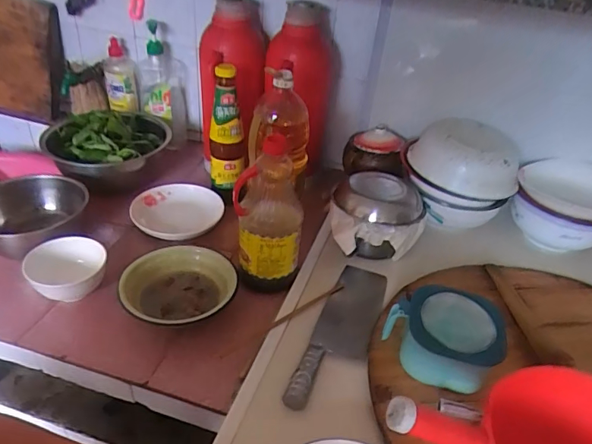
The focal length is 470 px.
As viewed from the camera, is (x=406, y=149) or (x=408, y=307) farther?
(x=406, y=149)

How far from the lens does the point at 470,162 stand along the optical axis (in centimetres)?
81.8

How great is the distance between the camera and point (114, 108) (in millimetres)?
1260

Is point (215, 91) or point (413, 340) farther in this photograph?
point (215, 91)

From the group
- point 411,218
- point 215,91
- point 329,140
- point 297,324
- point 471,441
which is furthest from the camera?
point 329,140

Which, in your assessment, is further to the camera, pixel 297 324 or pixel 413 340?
pixel 297 324

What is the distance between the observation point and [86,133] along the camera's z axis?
38.58 inches

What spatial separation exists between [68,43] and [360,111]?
82.0cm

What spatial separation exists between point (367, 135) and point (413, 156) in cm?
11.6

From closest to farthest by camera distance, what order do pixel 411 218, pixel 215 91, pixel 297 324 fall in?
pixel 297 324, pixel 411 218, pixel 215 91

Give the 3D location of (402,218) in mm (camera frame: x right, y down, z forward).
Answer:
(174, -5, 773)

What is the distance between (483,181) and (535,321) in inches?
9.72

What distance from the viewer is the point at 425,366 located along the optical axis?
0.603 metres

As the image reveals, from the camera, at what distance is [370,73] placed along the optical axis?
98.2 cm

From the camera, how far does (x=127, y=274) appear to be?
72.0cm

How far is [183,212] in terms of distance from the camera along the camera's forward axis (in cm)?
95.9

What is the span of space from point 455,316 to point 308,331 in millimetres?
206

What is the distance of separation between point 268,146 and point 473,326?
380 millimetres

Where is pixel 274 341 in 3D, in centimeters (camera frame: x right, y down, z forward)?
(-3.1, 17.1, 66.8)

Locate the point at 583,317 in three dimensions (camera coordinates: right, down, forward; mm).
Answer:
(456, 152, 737)

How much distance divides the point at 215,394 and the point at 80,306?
28.2 centimetres

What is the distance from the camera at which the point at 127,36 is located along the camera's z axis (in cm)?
127.2

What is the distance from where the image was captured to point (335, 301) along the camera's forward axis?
826 mm
